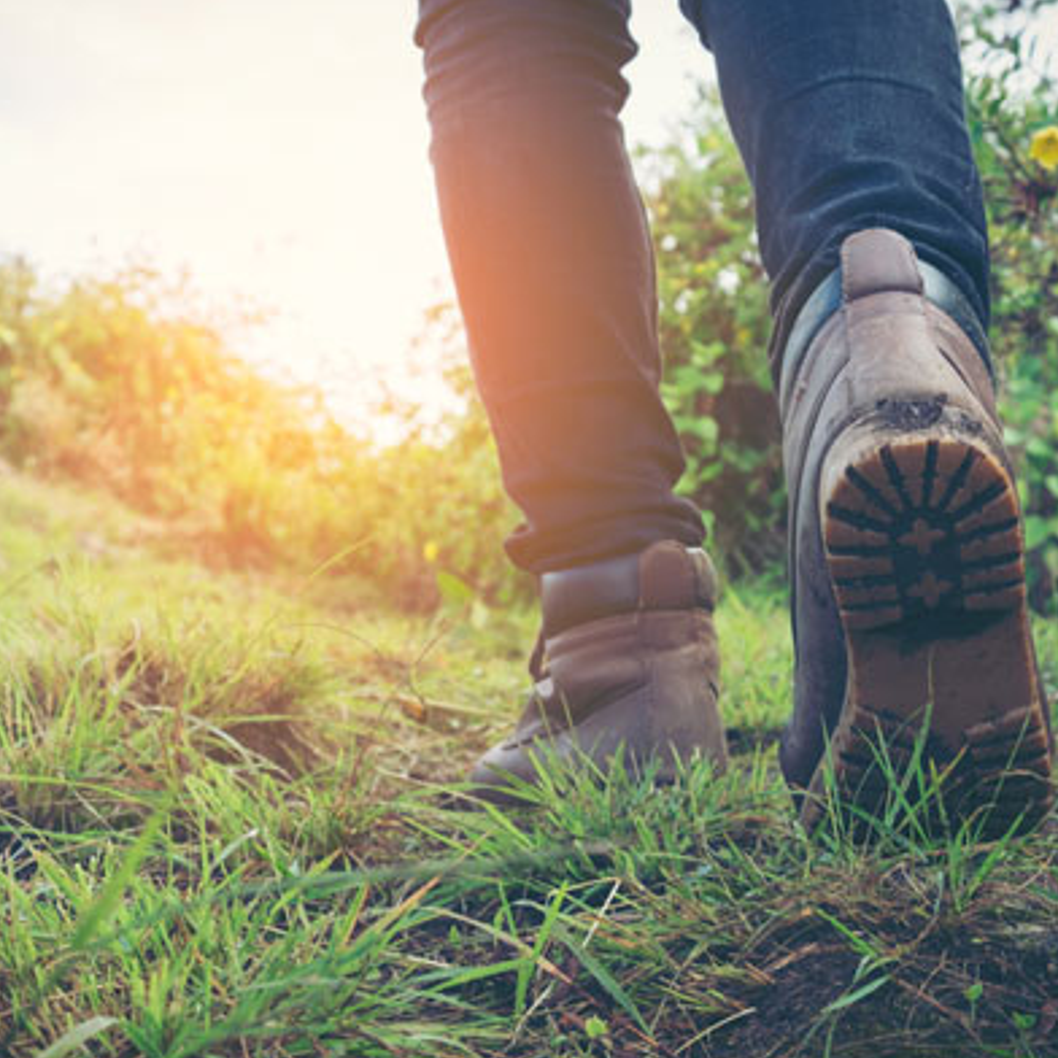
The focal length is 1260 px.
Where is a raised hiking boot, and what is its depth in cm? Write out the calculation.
Location: (902, 554)
Edges: (870, 230), (935, 819)
Size in the image = √((935 − 870)² + (819 − 230)²) = 593 px
Real size ≈ 25.0 cm
Depth = focal length × real size ÷ size in the image = 1260 × 25.0 ÷ 593 = 53.1 cm
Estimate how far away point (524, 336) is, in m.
0.71
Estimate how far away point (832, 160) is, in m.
0.60
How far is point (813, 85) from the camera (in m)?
0.60
